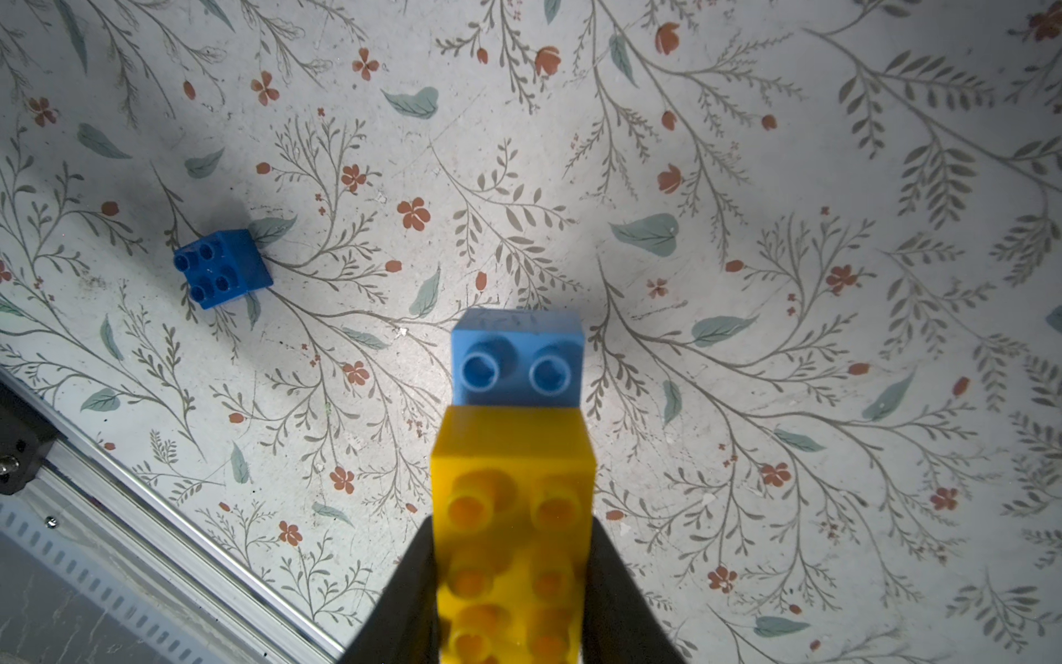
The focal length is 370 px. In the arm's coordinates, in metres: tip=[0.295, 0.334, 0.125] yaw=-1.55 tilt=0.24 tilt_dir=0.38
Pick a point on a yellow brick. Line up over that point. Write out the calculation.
Yellow brick: at (511, 454)
Spot straight below the gripper: (517, 537)
Gap right in the image ≈ 0.001 m
Gap up in the image ≈ 0.031 m
Image right, in the arm's axes = (cos(yaw), sin(yaw)) = (cos(-1.55), sin(-1.55)) = (0.021, -1.000)
Image up, in the arm's axes = (-sin(yaw), cos(yaw)) = (1.000, 0.021)
Move = gap right × image right + gap up × image up = 0.001 × (0.021, -1.000) + 0.031 × (1.000, 0.021) = (0.031, 0.000) m
New position = tip + move = (0.295, 0.334) + (0.031, 0.000) = (0.326, 0.334) m
Length of the move = √(0.031² + 0.000²) = 0.031 m
Lined up to begin with (within 0.02 m)? 0.031 ≥ 0.02, so no
